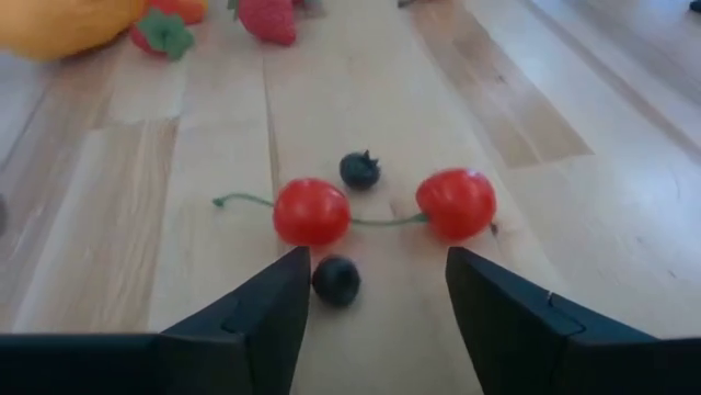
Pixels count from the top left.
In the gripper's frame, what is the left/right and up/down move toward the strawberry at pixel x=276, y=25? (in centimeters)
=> Shift 5.4 centimeters to the left and 8.0 centimeters up.
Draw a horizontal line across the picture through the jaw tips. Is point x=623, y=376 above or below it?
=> Point x=623, y=376 appears below the jaw tips in the picture.
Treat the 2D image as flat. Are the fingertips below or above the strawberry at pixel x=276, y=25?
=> The fingertips appear below the strawberry at pixel x=276, y=25 in the 2D image.
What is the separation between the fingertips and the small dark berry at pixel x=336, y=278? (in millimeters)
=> Looks like 16 millimeters.
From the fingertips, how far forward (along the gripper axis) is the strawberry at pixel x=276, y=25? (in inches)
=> Looks like 4.9 inches.
